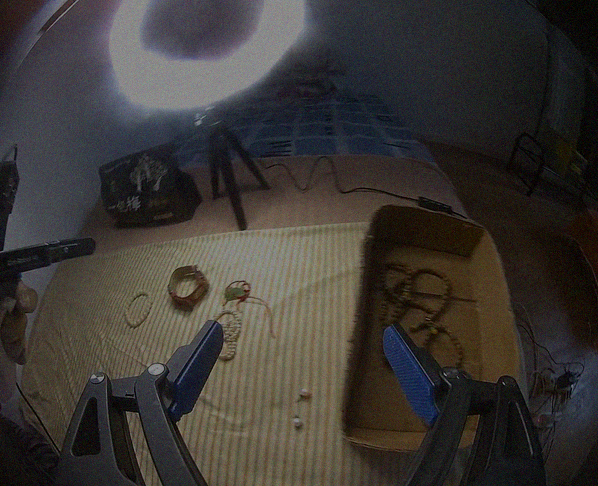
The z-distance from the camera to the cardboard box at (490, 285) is 21 cm.
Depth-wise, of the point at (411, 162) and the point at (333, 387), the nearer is the point at (333, 387).
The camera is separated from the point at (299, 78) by 79 cm.
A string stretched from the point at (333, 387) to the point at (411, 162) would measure 51 cm.
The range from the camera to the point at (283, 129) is 70 cm.
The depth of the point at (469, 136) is 123 cm.
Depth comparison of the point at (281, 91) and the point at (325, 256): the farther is the point at (281, 91).
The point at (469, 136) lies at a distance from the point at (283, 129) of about 155 cm.
